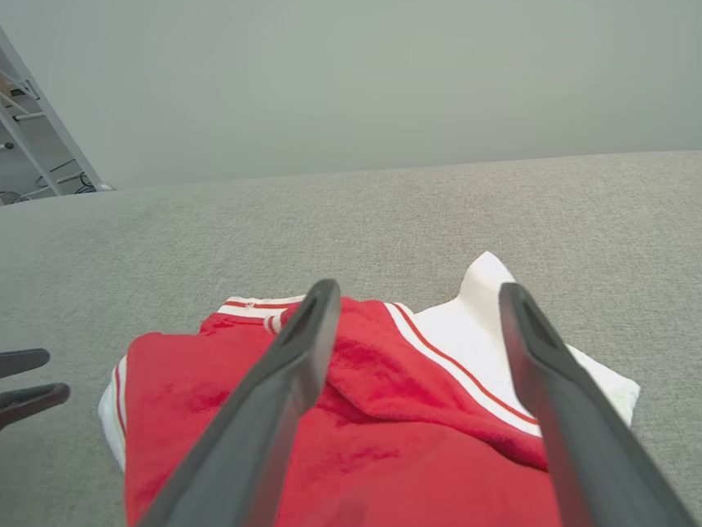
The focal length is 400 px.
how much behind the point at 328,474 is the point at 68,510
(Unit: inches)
2.1 inches
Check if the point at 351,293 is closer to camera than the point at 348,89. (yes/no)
yes
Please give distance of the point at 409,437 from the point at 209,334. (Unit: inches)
6.2 inches
